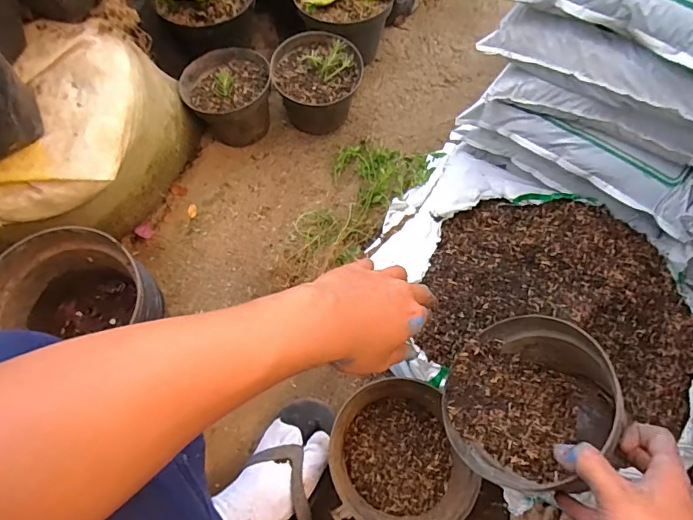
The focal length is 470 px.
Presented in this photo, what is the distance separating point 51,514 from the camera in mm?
199

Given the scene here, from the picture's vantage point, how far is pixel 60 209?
56.3cm

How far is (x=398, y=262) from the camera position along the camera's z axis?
0.667 meters

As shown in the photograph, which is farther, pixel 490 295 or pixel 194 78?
pixel 194 78

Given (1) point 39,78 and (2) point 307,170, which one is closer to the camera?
(1) point 39,78

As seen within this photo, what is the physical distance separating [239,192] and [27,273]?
13.15 inches

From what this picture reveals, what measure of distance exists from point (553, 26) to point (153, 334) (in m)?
0.539

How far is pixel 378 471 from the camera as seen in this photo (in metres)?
0.593

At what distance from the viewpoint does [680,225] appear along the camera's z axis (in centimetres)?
58.2

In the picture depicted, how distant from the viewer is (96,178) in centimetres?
55.3

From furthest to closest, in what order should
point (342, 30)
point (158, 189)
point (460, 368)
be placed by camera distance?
point (342, 30) → point (158, 189) → point (460, 368)

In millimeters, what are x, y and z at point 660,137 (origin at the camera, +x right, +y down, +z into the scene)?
(363, -143, 541)

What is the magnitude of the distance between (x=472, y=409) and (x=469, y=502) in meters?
0.141

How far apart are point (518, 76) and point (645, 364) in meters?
0.408

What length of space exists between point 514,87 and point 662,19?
7.51 inches

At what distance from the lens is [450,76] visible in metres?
0.879

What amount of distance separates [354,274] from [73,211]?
402 millimetres

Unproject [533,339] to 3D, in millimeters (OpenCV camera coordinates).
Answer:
(194, 83, 486)

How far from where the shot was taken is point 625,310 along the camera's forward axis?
590mm

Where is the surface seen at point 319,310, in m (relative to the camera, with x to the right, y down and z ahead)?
(-0.019, 0.034, 0.319)

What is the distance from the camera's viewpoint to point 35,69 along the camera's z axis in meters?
0.590

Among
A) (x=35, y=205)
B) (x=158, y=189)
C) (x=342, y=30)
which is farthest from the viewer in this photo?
(x=342, y=30)

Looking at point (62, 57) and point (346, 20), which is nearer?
point (62, 57)
